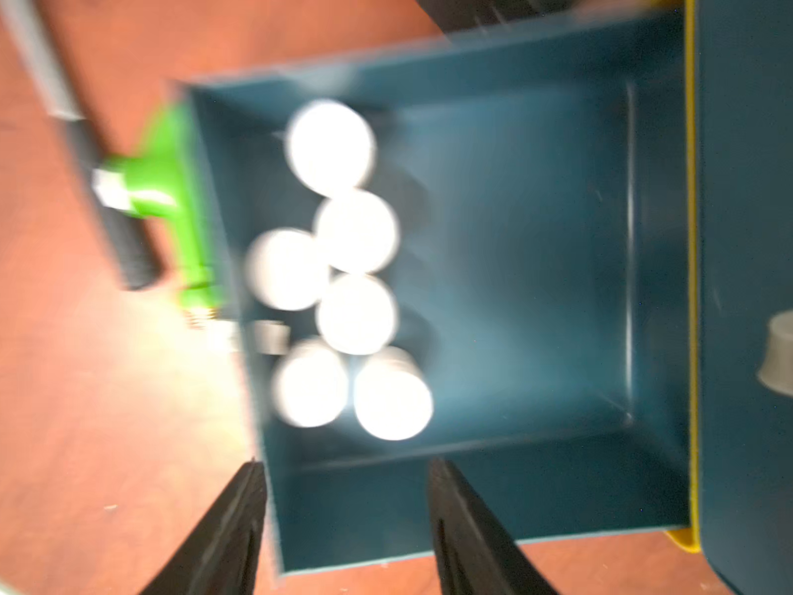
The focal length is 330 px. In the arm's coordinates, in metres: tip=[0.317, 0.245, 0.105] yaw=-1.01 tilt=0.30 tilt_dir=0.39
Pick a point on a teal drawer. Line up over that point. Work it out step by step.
Teal drawer: pixel (508, 490)
Going straight down, the gripper lands at: (348, 380)
Error right in the image: about 0.081 m
Error up in the image: about -0.053 m
Image right, in the arm's axes = (cos(yaw), sin(yaw)) = (cos(-1.01), sin(-1.01)) = (0.532, -0.847)
Image up, in the arm's axes = (-sin(yaw), cos(yaw)) = (0.847, 0.532)
Move = error right * image right + error up * image up = 0.081 * (0.532, -0.847) + (-0.053) * (0.847, 0.532) = (-0.002, -0.097) m
New position = tip + move = (0.317, 0.245) + (-0.002, -0.097) = (0.315, 0.148) m
Distance to move = sqrt((-0.002)^2 + (-0.097)^2) = 0.097 m
Lined up to begin with (within 0.02 m)? 0.097 >= 0.02, so no
